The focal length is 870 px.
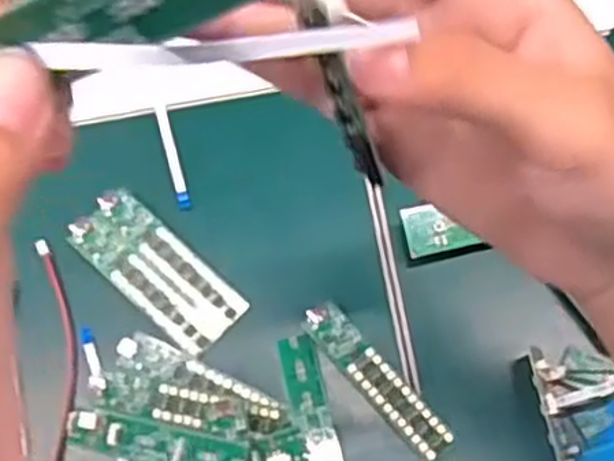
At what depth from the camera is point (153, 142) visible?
1.367 feet

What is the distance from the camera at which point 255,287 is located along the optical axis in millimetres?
401

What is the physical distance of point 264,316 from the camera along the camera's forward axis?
397 millimetres

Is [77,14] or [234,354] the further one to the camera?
[234,354]

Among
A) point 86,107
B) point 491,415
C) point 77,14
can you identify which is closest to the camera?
point 77,14

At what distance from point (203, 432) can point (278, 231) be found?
0.318ft

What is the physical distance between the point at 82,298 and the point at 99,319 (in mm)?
13

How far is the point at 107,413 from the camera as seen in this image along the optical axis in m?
0.381

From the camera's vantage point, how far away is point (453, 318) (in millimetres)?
395

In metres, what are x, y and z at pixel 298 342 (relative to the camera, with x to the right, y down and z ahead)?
(-0.004, 0.050, 0.393)

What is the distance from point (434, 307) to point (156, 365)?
0.127 m

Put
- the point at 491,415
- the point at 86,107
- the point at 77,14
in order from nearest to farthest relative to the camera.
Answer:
the point at 77,14 → the point at 491,415 → the point at 86,107

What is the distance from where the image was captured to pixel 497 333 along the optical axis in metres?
0.389

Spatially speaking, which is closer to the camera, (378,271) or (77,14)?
(77,14)

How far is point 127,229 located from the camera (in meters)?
0.410

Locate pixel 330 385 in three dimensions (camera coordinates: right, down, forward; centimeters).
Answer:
(1.0, 6.9, 38.8)

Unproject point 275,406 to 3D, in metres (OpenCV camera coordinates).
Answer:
(-0.013, 0.077, 0.383)

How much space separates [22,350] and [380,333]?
0.161m

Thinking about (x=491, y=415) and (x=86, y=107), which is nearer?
(x=491, y=415)

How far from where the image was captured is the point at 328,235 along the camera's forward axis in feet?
1.333

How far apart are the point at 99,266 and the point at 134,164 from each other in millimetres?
50

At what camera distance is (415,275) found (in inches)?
15.80
